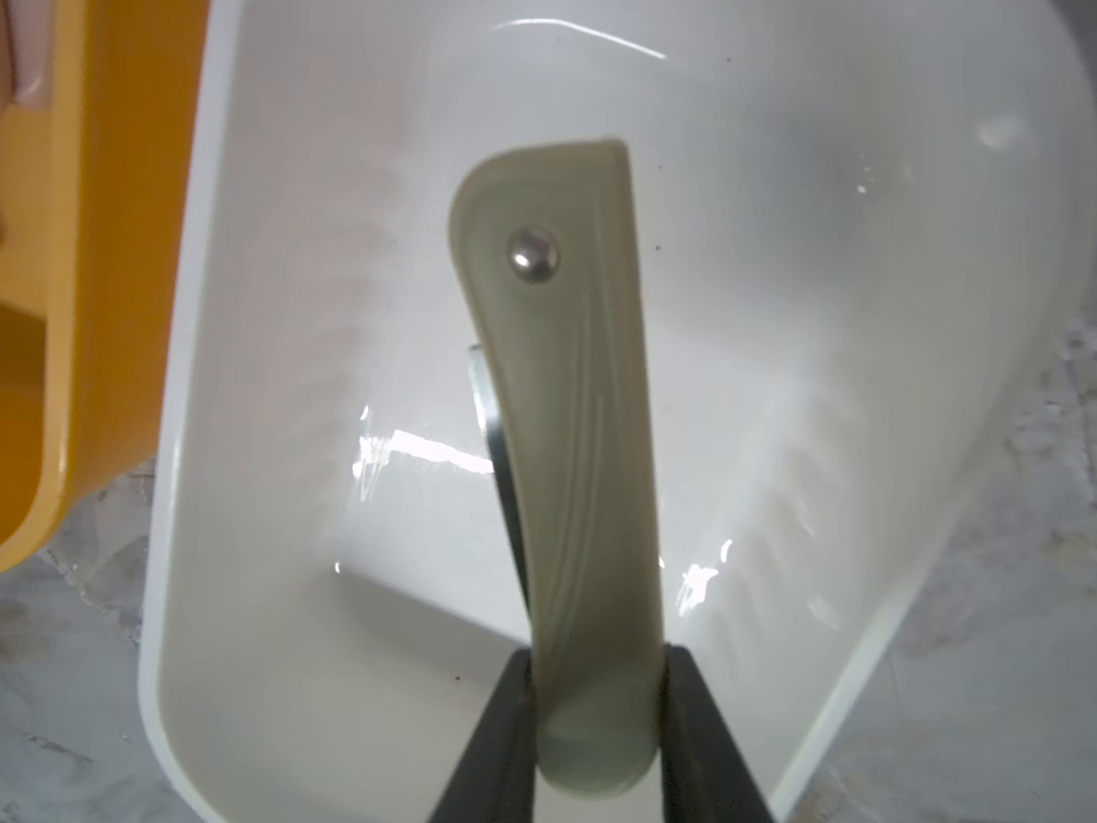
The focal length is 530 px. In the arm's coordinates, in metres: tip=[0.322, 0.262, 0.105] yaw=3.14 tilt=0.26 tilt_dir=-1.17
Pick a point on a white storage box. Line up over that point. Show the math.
White storage box: pixel (797, 150)
Going straight down, the gripper lands at: (605, 677)
Error right in the image: about 0.045 m
Error up in the image: about 0.095 m
Image right, in the arm's axes = (cos(yaw), sin(yaw)) = (cos(3.14), sin(3.14)) = (-1.000, 0.002)
Image up, in the arm's axes = (-sin(yaw), cos(yaw)) = (-0.002, -1.000)
Move = error right * image right + error up * image up = 0.045 * (-1.000, 0.002) + 0.095 * (-0.002, -1.000) = (-0.045, -0.095) m
New position = tip + move = (0.322, 0.262) + (-0.045, -0.095) = (0.277, 0.167) m
Length of the move = sqrt((-0.045)^2 + (-0.095)^2) = 0.105 m
Lined up before the move (within 0.02 m)? 0.105 >= 0.02, so no
